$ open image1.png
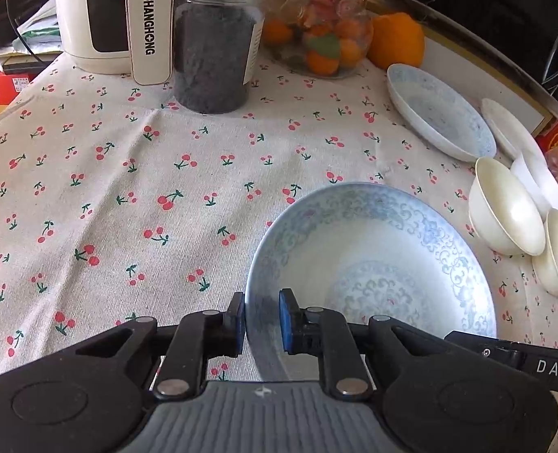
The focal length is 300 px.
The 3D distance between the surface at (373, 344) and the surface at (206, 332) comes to 5 centimetres.
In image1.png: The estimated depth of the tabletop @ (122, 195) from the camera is 19 centimetres.
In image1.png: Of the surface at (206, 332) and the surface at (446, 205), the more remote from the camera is the surface at (446, 205).
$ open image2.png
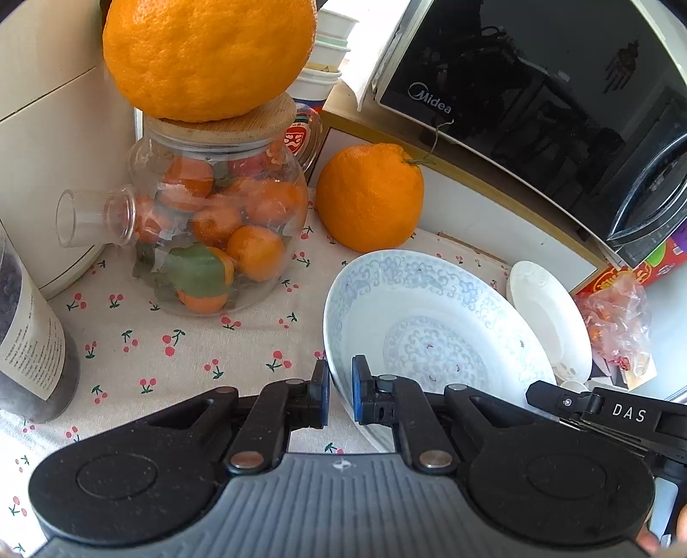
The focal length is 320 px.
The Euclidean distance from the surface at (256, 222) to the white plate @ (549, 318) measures 39 centimetres.
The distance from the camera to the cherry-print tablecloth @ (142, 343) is 17 centimetres.
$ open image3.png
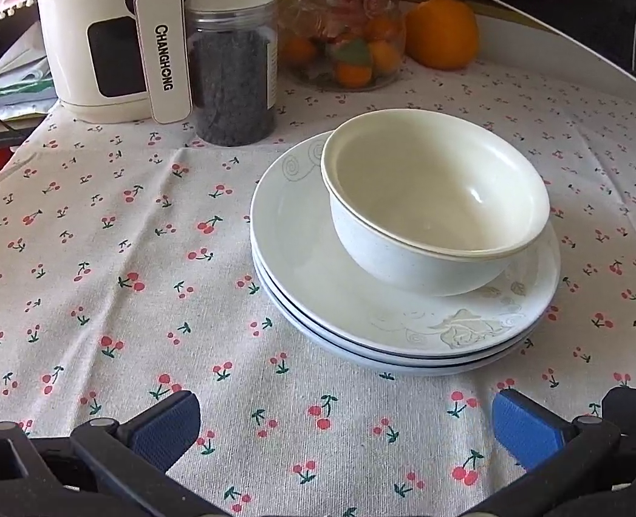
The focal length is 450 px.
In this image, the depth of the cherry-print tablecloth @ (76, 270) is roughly 27 centimetres.
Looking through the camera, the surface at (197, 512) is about 6 centimetres away.
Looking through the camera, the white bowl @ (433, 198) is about 25 centimetres away.
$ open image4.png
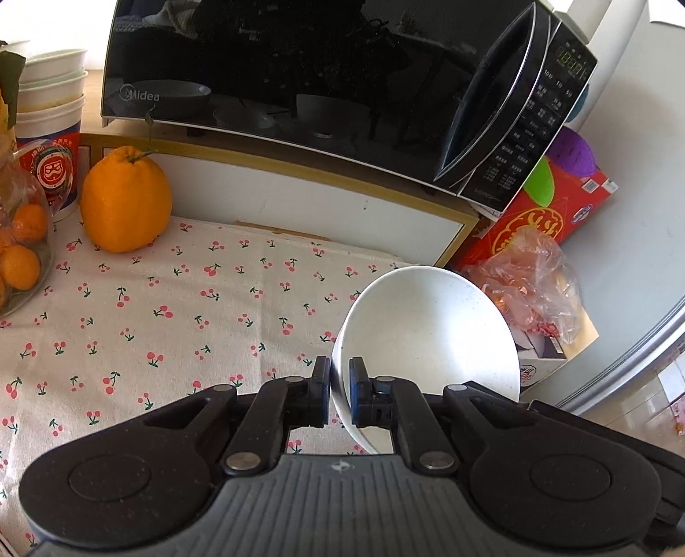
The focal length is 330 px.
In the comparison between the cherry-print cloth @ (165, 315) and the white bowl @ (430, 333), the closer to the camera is the white bowl.
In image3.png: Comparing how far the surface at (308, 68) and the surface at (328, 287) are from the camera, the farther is the surface at (308, 68).
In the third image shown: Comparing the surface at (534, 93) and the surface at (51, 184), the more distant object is the surface at (534, 93).
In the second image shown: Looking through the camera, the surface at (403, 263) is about 23 centimetres away.
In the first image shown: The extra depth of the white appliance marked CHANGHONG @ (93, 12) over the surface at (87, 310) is 4 centimetres.
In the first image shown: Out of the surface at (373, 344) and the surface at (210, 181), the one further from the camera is the surface at (210, 181).
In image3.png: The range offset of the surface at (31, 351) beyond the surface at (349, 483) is 4 centimetres.
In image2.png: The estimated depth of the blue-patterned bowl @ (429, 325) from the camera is 22 centimetres.
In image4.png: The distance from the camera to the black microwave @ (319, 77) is 24 centimetres.
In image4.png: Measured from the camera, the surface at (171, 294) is 26 centimetres away.
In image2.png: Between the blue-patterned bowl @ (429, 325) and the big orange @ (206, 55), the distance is 20 centimetres.
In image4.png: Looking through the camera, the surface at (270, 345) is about 27 centimetres away.
